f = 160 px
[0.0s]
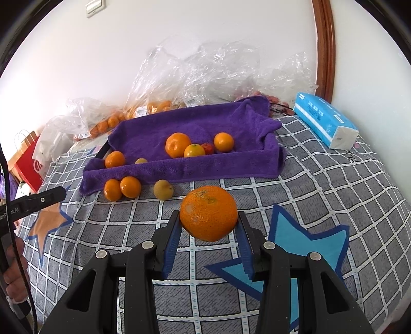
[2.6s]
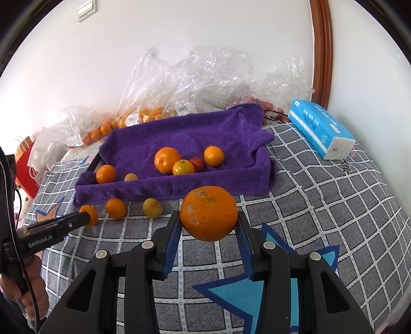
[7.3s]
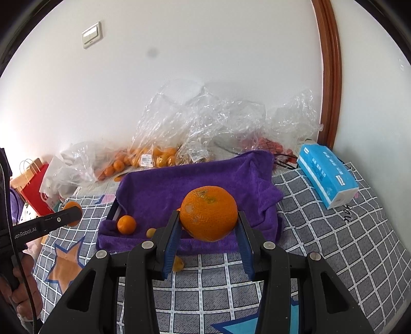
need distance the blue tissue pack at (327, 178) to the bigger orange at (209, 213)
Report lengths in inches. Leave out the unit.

10.8

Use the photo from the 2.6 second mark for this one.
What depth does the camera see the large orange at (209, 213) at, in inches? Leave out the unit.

3.9

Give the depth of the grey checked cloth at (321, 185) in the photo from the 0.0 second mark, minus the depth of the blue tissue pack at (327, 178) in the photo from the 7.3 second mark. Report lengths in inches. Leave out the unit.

-2.5

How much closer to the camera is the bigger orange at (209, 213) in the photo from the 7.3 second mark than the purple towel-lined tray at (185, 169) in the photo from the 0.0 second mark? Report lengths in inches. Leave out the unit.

4.5

